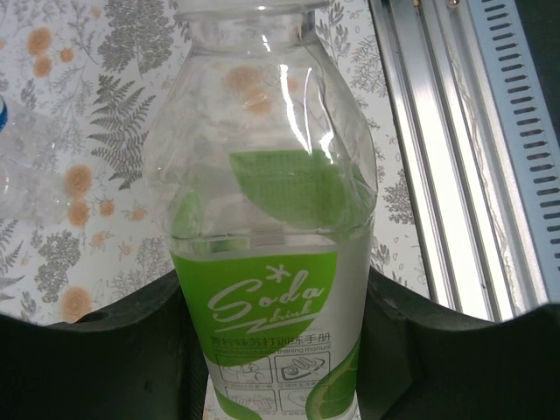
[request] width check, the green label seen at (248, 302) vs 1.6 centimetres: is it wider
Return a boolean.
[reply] True
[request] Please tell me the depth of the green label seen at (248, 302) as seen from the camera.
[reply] 8.3 centimetres.
